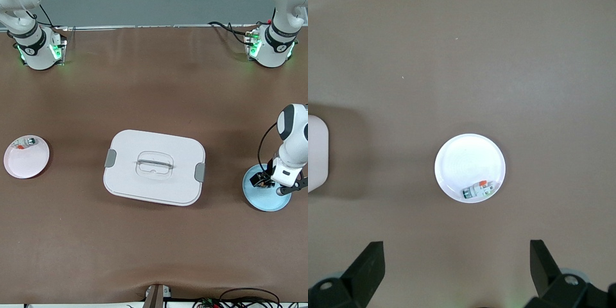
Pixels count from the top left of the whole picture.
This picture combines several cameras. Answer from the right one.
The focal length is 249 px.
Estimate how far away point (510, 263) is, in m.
0.700
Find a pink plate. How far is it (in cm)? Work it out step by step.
Position in the image: (470, 157)
Edges: (434, 168), (505, 168)
Apparent size = 505 - 434 = 71 px
True size ~ 18.6 cm
Distance = focal length * true size / apparent size = 249 * 18.6 / 71 = 65.2 cm
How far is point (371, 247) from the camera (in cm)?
13.9
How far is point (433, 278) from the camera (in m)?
0.717
